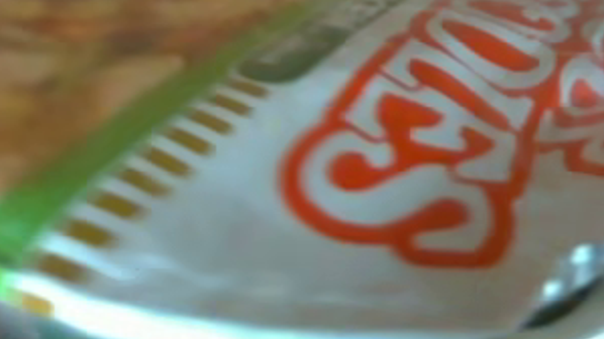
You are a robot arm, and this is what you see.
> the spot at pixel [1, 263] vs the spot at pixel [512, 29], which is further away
spot at pixel [512, 29]
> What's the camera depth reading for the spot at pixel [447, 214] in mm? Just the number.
109
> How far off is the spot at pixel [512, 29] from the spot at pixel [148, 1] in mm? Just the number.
63
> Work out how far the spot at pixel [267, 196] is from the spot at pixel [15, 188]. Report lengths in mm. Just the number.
36
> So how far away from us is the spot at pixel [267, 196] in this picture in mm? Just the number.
103
